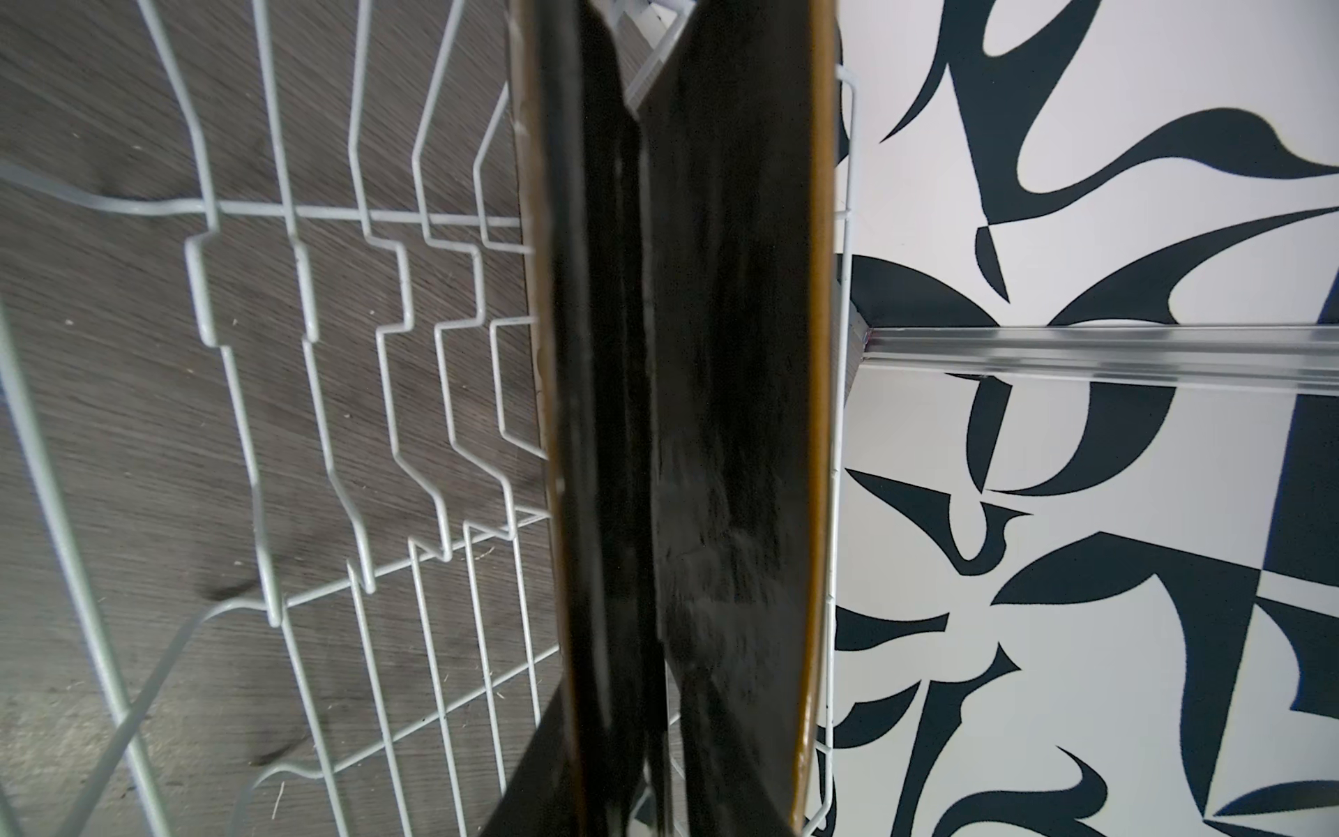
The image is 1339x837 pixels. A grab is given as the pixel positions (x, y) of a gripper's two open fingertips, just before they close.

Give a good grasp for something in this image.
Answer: [[274, 324], [408, 181]]

